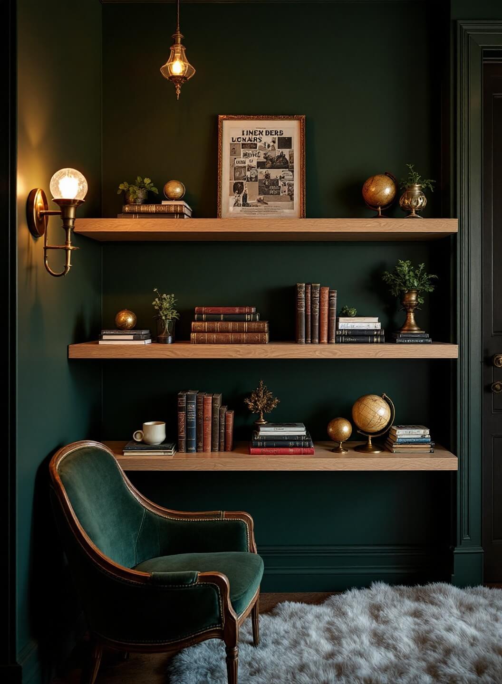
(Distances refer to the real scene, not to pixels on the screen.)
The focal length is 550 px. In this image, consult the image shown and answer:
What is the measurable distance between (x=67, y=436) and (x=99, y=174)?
134cm

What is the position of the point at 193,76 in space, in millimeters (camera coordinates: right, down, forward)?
(-297, -1365, 2822)

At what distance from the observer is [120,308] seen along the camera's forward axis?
9.43ft

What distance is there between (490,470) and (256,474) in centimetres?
122

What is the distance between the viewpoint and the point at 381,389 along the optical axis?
288 cm

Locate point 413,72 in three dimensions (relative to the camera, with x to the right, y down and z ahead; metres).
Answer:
(0.83, -1.39, 2.82)

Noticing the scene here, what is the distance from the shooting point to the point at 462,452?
8.79 ft

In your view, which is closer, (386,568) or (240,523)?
(240,523)

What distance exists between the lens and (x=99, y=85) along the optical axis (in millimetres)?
2785

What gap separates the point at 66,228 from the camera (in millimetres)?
2068

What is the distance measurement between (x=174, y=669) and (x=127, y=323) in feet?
4.82

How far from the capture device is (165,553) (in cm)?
231

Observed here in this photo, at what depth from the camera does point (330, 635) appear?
2.30 metres

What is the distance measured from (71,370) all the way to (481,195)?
215 centimetres

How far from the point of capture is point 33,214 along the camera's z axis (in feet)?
6.46

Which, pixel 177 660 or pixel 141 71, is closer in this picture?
pixel 177 660

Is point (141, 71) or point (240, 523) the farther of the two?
point (141, 71)

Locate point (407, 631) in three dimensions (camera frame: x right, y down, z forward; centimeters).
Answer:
(66, 122, 231)

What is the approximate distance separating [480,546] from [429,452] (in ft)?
1.94

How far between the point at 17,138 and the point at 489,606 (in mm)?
2762

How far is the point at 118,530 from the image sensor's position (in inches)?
86.1
